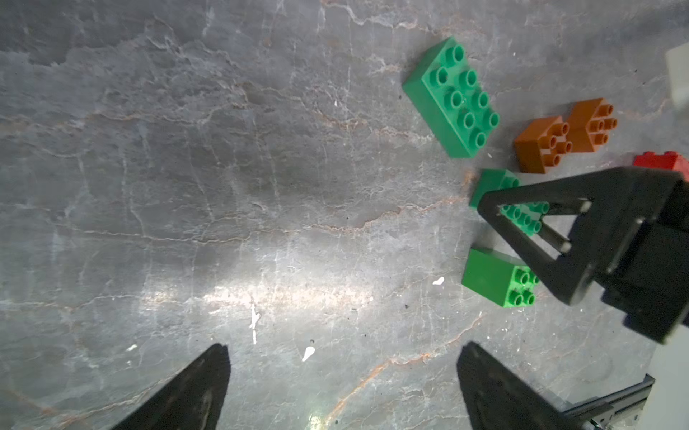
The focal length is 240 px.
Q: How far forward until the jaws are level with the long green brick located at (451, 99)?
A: 0.093m
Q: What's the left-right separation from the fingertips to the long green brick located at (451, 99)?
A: Right 0.064m
